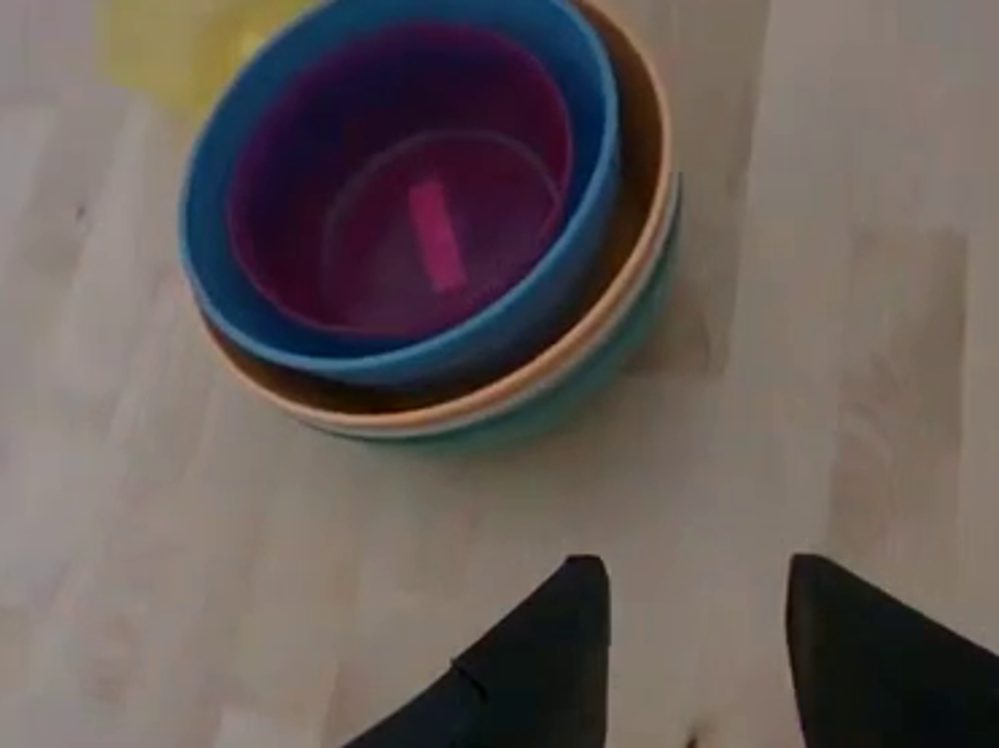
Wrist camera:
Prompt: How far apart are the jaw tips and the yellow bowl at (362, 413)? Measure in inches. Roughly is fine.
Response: About 7 inches.

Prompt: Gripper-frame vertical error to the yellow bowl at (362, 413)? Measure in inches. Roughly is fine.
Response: Down 1 inch.

